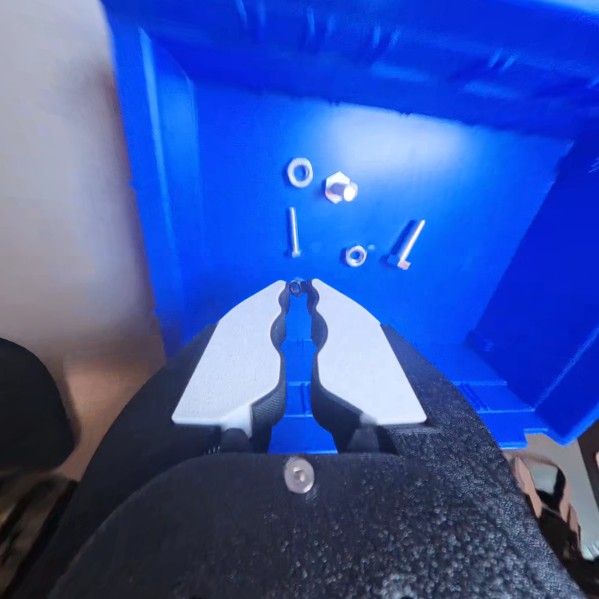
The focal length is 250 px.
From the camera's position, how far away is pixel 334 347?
0.085 metres

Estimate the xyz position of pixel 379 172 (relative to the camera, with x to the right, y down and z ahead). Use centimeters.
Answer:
(5.7, -8.9, 17.7)

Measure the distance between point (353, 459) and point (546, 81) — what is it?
16.7cm

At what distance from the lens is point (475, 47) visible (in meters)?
0.091

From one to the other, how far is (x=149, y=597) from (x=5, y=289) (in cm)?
25.9

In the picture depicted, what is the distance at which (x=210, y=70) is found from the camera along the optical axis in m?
0.129

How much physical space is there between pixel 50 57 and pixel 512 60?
22.1 cm

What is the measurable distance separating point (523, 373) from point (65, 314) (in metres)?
0.379

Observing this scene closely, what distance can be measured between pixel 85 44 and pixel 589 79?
0.239 meters

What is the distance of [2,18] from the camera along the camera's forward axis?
0.127 m

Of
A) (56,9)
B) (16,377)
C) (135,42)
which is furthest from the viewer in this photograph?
(16,377)

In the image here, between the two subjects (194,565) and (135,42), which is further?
(135,42)

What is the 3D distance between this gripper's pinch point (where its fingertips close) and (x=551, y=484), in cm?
72.5

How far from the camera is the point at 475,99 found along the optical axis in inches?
5.12

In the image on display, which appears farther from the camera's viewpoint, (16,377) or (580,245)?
(16,377)

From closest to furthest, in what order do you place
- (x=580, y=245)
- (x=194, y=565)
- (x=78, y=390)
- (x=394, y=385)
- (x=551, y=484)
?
(x=194, y=565) < (x=394, y=385) < (x=580, y=245) < (x=78, y=390) < (x=551, y=484)

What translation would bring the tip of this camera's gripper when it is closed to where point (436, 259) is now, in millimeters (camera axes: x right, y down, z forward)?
(117, -26, 69)

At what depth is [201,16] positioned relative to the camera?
90mm

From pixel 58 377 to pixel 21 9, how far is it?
0.259 metres

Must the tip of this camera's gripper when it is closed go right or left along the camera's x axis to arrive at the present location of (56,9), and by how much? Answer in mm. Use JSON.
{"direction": "left", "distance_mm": 123}

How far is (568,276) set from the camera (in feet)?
0.592

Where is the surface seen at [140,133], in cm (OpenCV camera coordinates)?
(-7.2, -7.5, 11.4)

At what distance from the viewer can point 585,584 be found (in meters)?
0.380

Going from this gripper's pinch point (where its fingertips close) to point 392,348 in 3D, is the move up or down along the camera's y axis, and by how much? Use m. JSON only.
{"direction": "down", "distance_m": 0.025}

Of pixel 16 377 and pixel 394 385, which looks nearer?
pixel 394 385

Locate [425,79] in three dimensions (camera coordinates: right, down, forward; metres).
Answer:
(0.058, -0.101, 0.116)

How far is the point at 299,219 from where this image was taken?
0.186 metres
